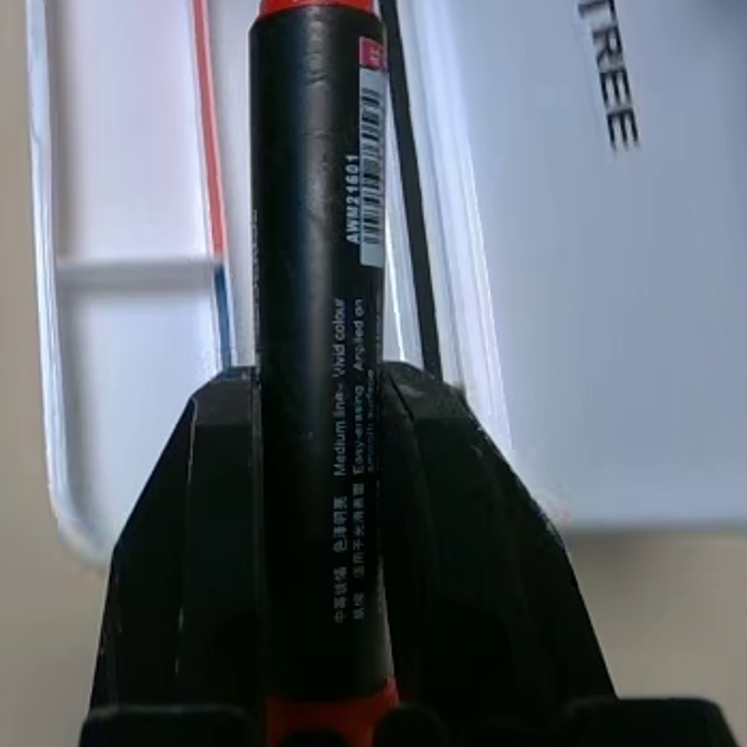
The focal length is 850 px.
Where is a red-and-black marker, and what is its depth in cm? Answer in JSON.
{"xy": [317, 56], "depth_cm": 11.1}
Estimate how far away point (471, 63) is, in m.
0.20
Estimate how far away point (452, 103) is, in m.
0.20
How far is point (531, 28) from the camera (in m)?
0.18
